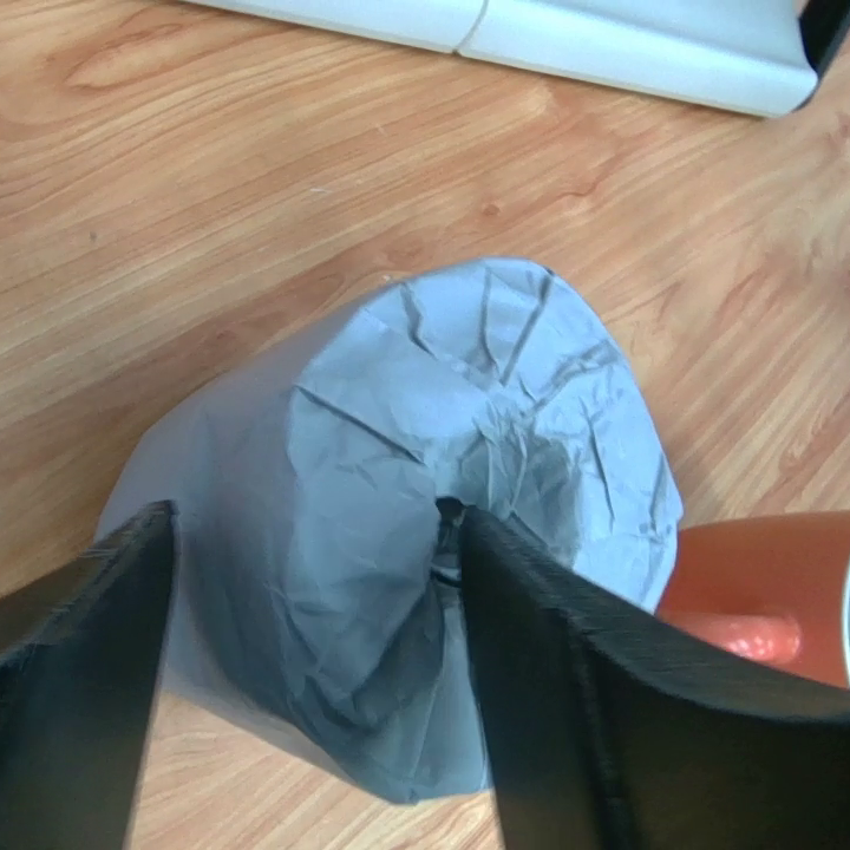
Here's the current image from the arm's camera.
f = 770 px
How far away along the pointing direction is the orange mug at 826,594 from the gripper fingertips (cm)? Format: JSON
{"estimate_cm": 2.9}

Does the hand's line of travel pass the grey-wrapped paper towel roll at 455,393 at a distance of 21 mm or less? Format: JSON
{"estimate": false}

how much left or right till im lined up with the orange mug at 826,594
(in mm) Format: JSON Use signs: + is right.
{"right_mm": 152}

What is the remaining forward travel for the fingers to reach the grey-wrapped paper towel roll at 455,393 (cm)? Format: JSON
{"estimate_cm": 1.5}

